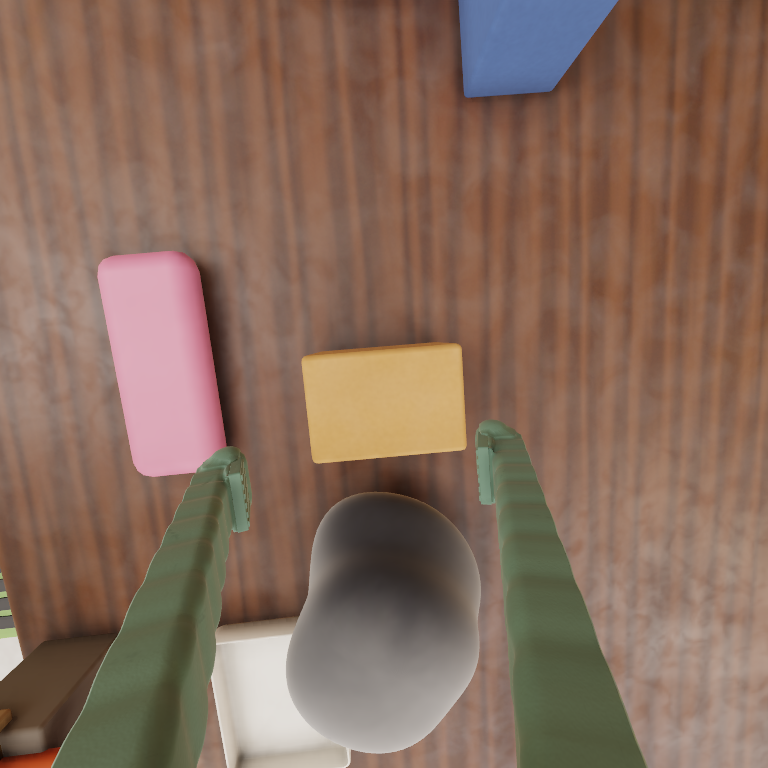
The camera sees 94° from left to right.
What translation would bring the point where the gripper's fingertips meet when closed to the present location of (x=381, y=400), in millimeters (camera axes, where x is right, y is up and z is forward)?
(11, 37, 59)

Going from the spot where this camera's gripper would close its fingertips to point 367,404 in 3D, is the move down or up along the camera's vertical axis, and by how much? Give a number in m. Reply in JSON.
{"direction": "up", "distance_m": 0.034}

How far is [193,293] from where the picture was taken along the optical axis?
337 millimetres

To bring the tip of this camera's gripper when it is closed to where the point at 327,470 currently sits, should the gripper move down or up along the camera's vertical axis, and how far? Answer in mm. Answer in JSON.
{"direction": "down", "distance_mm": 46}

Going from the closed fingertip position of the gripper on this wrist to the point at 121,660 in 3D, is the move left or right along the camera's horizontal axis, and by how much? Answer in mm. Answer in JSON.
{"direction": "left", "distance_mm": 44}

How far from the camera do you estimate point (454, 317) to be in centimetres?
38.0

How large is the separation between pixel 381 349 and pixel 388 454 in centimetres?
8.6

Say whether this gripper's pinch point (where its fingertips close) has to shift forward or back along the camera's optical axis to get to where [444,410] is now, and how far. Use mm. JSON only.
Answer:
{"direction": "forward", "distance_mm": 62}

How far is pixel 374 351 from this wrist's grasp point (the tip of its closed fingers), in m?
0.10

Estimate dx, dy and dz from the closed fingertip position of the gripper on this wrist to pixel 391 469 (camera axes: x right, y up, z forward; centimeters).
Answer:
(2.1, -4.5, 17.0)

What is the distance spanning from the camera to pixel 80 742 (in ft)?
0.20

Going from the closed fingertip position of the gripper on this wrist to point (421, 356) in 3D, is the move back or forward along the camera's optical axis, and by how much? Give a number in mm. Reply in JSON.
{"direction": "forward", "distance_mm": 56}

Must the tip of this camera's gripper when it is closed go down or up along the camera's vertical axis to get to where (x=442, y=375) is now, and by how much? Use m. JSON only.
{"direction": "up", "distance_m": 0.057}

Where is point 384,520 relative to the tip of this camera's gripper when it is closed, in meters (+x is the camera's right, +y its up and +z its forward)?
(0.013, -0.072, 0.092)

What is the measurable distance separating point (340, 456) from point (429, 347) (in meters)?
0.11

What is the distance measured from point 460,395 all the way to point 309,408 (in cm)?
12.3

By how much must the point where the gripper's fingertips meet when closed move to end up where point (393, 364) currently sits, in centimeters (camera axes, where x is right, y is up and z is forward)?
(2.0, 6.6, 5.6)

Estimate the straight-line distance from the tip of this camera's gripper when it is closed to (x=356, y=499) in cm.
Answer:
12.2

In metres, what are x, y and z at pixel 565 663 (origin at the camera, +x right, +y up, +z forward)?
(0.034, -0.053, 0.067)

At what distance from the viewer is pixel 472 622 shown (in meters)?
0.31
